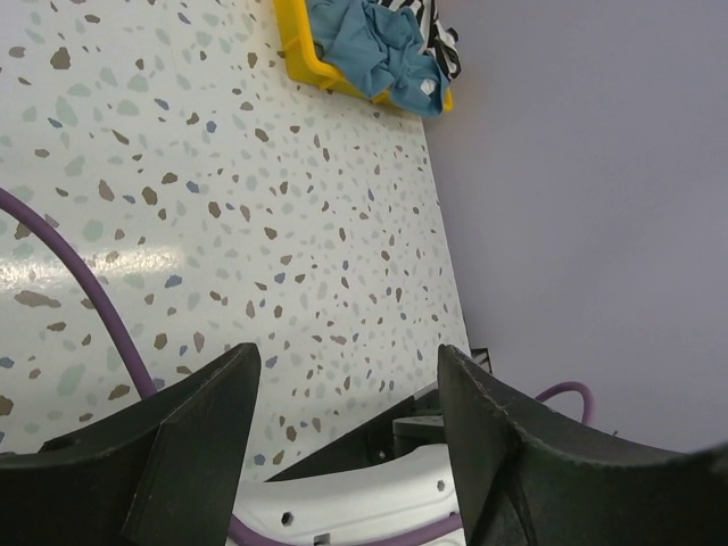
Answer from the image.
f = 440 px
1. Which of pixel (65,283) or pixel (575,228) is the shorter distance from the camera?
Pixel (65,283)
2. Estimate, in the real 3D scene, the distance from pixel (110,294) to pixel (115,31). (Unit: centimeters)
Approx. 26.6 centimeters
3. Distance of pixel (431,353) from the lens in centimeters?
Approx. 77.0 centimeters
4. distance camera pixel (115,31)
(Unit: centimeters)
Approx. 44.1 centimeters
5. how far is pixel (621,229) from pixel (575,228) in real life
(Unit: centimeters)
Approx. 7.3 centimeters
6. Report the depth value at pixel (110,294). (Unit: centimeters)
Approx. 40.1 centimeters
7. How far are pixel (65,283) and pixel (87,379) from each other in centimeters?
Approx. 8.4 centimeters
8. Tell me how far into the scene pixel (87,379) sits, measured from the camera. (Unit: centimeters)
Approx. 37.5 centimeters
